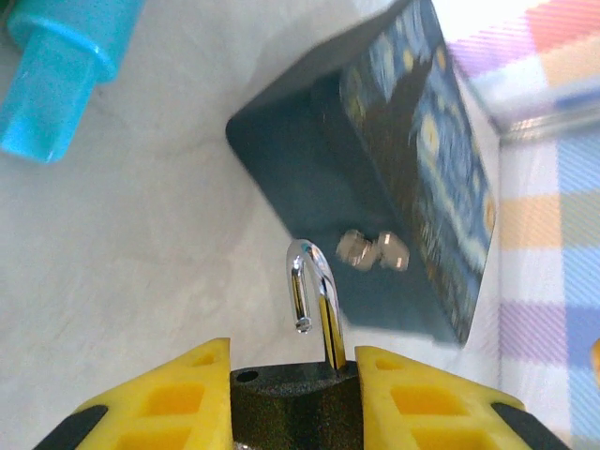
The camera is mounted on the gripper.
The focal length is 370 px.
Q: Am I right that pixel [117, 43] is closer to the camera than pixel [494, 336], or not?
A: yes
Q: Is the teal tube seen at [56, 66] further away from the camera than pixel [496, 407]?
A: yes
Q: Seen from the camera, which is farther off, pixel [591, 249] or pixel [189, 392]?
A: pixel [591, 249]
Q: Find the distance between pixel [238, 430] and the camera. Measure in cm.
A: 7.4
Q: What's the distance from my viewpoint to pixel [329, 413], in cm?
A: 7.3
